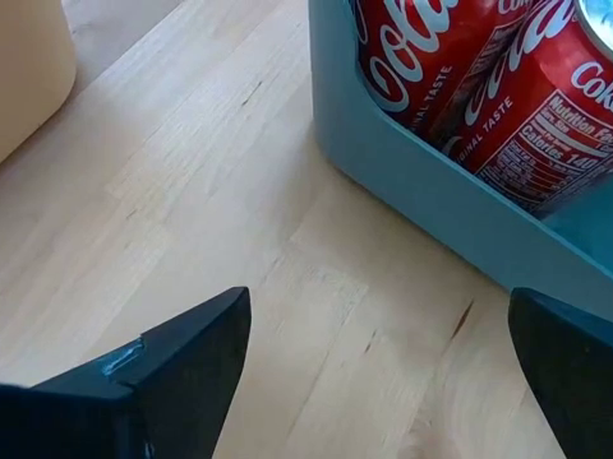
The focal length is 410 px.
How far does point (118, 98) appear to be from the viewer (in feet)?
0.757

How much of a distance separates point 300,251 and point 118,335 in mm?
92

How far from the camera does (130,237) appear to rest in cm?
20.4

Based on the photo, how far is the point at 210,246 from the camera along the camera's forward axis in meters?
0.207

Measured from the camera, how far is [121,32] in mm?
248

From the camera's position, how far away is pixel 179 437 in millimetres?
74

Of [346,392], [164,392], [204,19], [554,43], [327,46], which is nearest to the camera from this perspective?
[164,392]

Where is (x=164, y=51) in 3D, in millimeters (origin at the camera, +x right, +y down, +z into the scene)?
(-83, -104, 246)

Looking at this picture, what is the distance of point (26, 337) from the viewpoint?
182 millimetres

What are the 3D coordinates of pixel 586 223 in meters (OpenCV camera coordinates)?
(0.165, -0.003, 0.233)

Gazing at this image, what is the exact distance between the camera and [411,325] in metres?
0.205

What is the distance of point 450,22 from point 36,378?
211 mm

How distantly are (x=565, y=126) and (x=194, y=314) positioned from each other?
0.419 feet

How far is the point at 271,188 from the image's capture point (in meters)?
0.223

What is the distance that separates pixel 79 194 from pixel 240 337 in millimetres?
150

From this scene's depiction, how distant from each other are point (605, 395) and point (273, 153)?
0.191m

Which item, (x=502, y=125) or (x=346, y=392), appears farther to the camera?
(x=346, y=392)

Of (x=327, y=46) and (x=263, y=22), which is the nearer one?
(x=327, y=46)

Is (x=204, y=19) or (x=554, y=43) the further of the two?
(x=204, y=19)

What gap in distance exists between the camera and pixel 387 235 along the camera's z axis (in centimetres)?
22.1

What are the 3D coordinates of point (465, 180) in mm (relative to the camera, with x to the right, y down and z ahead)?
(59, -18, 150)

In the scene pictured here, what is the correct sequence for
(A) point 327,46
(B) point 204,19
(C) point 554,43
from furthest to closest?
(B) point 204,19 > (A) point 327,46 > (C) point 554,43

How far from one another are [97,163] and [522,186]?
0.658 ft
